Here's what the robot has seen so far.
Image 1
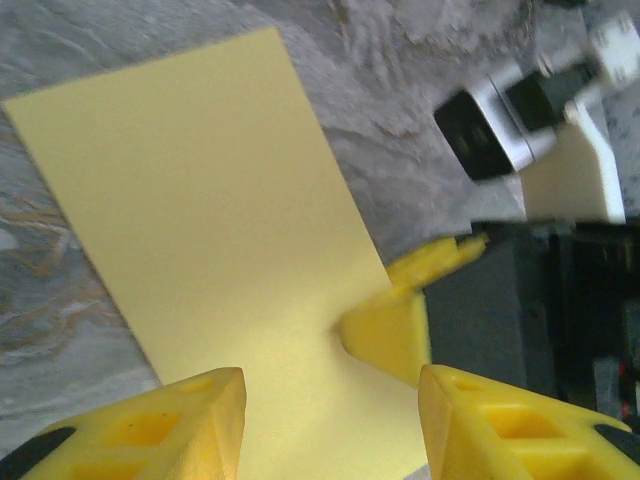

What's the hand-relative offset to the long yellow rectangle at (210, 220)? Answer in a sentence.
The three-part move needed to put the fingertips on the long yellow rectangle at (210, 220) is 4.7 centimetres to the left, 1.2 centimetres up and 7.3 centimetres forward.
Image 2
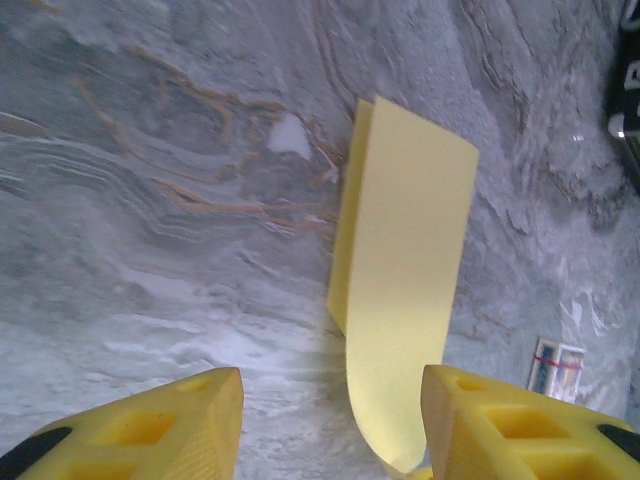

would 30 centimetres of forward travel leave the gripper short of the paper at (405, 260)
no
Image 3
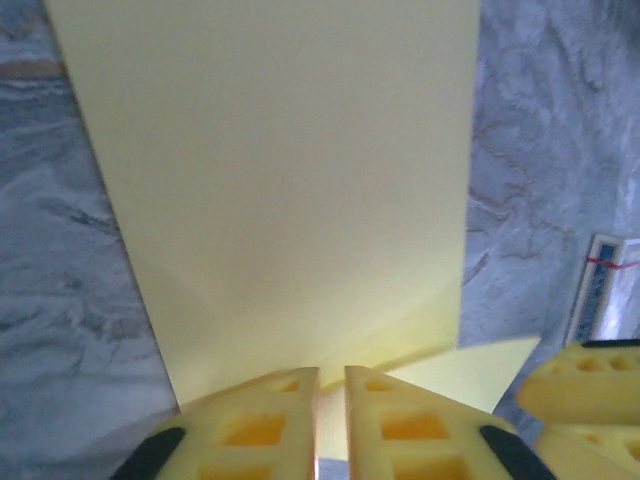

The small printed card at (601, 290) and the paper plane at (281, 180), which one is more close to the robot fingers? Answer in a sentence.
Of the small printed card at (601, 290) and the paper plane at (281, 180), the manipulator's fingertips sit nearer to the paper plane.
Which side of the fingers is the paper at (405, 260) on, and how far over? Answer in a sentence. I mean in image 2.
Laterally, the paper at (405, 260) lies away from the gripper tips by 4.2 centimetres to the right.
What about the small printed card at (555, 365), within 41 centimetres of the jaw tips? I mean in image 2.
yes
